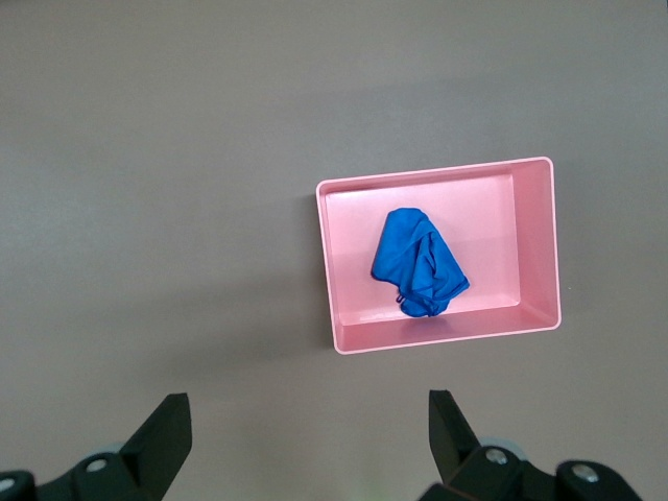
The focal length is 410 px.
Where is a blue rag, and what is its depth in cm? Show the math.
Position in the image: (418, 262)
Edge pixels: (384, 228), (448, 303)
Size in the image = sqrt((448 - 384)**2 + (303 - 228)**2) = 99 px
Actual size ~ 15.1 cm
Distance = focal length * actual size / size in the image = 410 * 15.1 / 99 = 62.5 cm
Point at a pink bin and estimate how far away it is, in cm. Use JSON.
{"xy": [438, 336], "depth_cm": 57.8}
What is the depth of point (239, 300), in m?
0.65
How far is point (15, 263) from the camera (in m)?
0.64
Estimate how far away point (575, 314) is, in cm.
66.1
